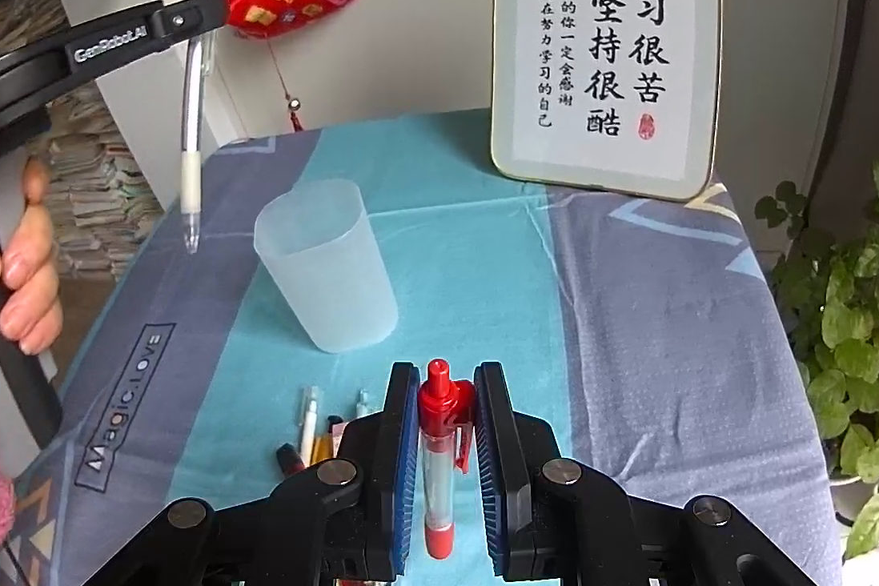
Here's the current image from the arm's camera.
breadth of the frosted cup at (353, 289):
7 cm
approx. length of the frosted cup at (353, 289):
11 cm
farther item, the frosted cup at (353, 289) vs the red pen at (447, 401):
The frosted cup
